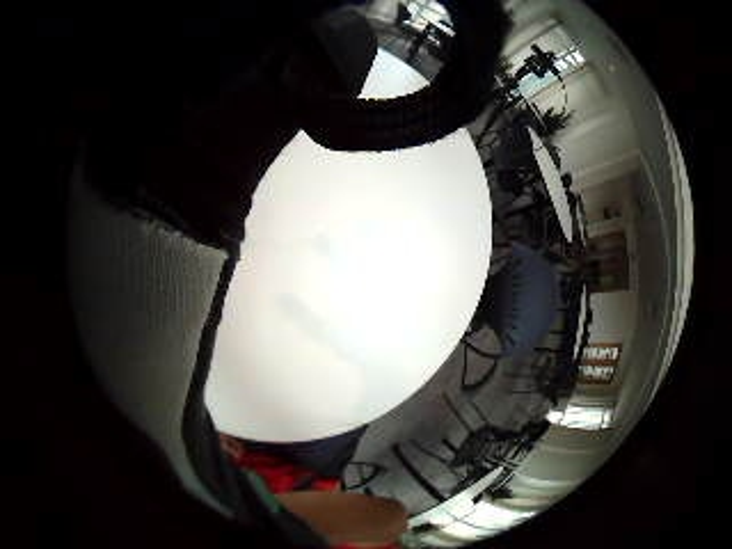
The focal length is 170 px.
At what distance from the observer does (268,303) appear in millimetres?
217

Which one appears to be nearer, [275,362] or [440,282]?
[275,362]

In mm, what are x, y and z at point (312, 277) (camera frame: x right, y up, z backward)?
(-85, -20, -239)

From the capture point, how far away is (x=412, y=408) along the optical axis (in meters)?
1.28

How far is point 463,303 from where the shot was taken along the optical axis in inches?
13.35

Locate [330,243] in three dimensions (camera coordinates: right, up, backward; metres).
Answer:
(-0.060, 0.030, -0.248)

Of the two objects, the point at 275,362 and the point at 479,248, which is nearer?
the point at 275,362

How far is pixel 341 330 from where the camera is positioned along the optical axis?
9.70 inches

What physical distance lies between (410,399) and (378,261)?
5.538 feet

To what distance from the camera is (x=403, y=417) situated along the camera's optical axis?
1.24m

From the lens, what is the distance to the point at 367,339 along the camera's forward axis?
25.7 cm

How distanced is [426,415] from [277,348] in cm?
188.5

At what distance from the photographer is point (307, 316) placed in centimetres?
23.3

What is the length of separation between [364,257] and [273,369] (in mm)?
221

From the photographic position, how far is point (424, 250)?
30.6 centimetres

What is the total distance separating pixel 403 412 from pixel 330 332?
165.8 cm

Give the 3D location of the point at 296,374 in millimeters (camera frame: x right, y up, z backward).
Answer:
(-111, -163, -214)

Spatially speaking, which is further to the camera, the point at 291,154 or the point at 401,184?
the point at 401,184

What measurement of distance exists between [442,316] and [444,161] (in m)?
0.33

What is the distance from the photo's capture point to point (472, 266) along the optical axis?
35.7 cm

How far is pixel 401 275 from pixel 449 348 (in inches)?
7.67
